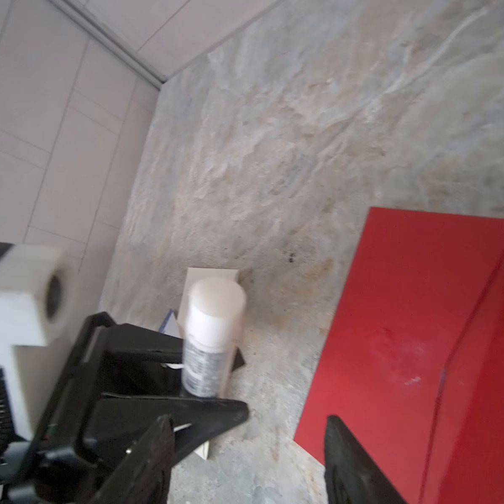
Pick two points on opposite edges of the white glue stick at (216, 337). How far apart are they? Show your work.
Physical size ≈ 2.3 cm
Edges: (185, 334), (237, 340)
Size in pixels = √((237 − 185)² + (340 − 334)²) = 52 px
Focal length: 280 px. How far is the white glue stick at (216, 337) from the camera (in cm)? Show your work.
Distance = focal length × physical size ÷ size in pixels = 280 × 2.3 ÷ 52 = 12.4 cm
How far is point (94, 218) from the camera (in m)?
0.715
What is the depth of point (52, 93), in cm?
63.0
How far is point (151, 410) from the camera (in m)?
0.141
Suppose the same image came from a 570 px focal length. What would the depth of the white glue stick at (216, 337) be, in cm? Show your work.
Distance = focal length × physical size ÷ size in pixels = 570 × 2.3 ÷ 52 = 25.2 cm
